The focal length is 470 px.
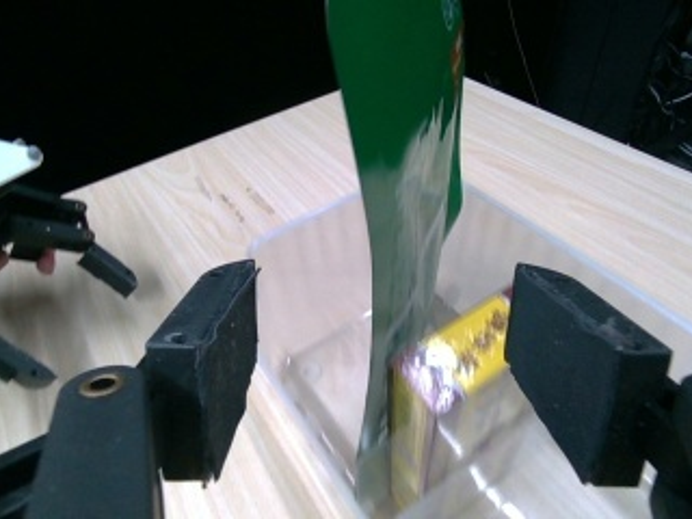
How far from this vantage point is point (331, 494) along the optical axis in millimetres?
241

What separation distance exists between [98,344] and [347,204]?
8.07 inches

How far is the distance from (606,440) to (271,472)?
8.53 inches

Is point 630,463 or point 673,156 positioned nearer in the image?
point 630,463

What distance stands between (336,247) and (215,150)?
28.4 cm

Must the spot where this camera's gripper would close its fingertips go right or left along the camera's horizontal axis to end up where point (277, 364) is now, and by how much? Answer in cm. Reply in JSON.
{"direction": "left", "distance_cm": 5.0}

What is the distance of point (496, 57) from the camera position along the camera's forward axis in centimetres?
136.2

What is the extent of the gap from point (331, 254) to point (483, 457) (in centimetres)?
13.9

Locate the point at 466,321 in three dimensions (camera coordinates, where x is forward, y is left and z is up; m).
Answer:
(0.157, -0.040, -0.020)

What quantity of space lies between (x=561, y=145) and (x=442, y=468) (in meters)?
0.379

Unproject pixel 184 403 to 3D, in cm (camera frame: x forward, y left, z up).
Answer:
(6.7, 2.3, -2.1)

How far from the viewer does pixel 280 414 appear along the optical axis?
276mm

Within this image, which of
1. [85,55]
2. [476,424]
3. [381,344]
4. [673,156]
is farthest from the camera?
[673,156]

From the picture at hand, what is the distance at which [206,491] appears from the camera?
24.7 centimetres

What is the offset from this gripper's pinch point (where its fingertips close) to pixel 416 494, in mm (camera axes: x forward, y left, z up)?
(68, -20, -84)

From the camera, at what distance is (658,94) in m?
1.300

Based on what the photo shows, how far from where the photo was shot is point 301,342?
30.5 centimetres

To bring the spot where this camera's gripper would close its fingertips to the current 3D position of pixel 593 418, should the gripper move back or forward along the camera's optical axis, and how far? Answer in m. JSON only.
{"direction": "back", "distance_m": 0.040}

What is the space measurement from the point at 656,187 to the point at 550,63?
103.9 centimetres

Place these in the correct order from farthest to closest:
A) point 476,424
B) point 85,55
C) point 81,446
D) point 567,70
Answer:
1. point 567,70
2. point 85,55
3. point 476,424
4. point 81,446

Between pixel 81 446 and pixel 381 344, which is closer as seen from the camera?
pixel 81 446

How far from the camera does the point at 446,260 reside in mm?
317

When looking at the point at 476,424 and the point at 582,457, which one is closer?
the point at 582,457

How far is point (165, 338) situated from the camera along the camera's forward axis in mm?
68

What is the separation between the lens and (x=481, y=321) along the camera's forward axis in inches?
6.17

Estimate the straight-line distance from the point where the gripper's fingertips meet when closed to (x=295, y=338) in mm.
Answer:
195

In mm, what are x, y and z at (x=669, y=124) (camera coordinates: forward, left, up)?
(1411, -964, 403)
